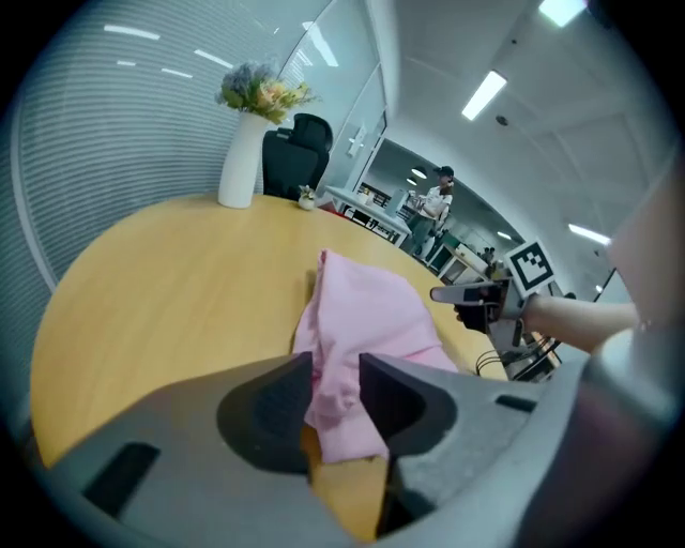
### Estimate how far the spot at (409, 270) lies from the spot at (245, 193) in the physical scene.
Around 56.9 cm

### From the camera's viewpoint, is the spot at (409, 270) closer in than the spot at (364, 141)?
Yep

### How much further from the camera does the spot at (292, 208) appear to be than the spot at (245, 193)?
Around 18.7 cm

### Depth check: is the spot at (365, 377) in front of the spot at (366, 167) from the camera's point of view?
Yep

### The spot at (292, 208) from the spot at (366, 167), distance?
Around 338.4 cm

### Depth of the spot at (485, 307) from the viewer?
Around 20.9 cm

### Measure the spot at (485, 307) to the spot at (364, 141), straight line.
Around 297.4 cm

